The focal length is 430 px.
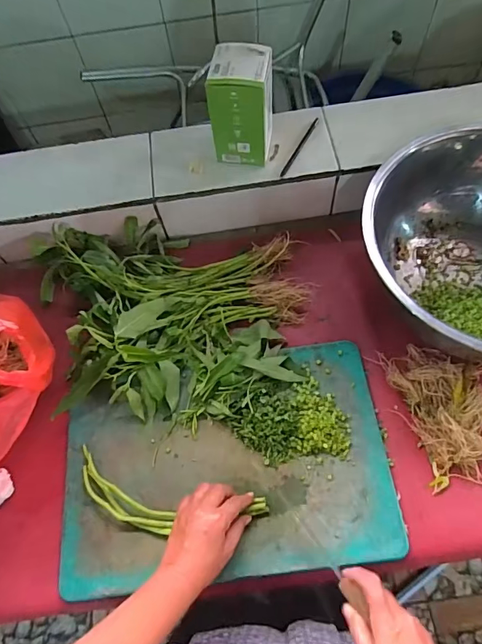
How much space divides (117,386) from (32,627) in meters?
0.93

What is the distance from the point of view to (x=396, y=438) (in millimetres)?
603

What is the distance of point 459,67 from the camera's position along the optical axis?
163.4 centimetres

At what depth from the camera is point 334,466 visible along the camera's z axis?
585mm

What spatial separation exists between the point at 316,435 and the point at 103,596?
339 mm

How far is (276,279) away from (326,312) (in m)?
0.10

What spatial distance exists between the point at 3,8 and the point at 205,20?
0.63 meters

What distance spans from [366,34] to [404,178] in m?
1.19

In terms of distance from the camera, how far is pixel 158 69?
1.54m

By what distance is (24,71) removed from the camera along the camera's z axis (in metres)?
1.50

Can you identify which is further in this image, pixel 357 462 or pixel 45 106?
pixel 45 106

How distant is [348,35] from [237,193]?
1145 mm

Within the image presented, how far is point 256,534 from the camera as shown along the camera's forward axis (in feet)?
1.83

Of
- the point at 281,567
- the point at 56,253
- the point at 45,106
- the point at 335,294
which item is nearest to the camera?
the point at 281,567

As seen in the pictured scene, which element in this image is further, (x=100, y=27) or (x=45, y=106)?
(x=45, y=106)

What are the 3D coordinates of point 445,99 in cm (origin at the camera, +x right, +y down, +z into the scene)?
(33.8, -36.7, 71.3)

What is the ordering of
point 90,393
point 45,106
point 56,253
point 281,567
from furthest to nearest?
point 45,106 > point 56,253 > point 90,393 > point 281,567

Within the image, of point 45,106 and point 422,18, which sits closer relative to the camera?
point 422,18

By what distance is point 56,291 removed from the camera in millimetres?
757

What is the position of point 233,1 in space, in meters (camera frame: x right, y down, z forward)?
(-0.024, -1.008, 1.359)

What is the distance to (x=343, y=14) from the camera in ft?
4.61

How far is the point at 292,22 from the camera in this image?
137.6 centimetres

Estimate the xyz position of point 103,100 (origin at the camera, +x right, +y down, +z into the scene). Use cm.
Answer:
(-51.6, -83.3, 162.1)
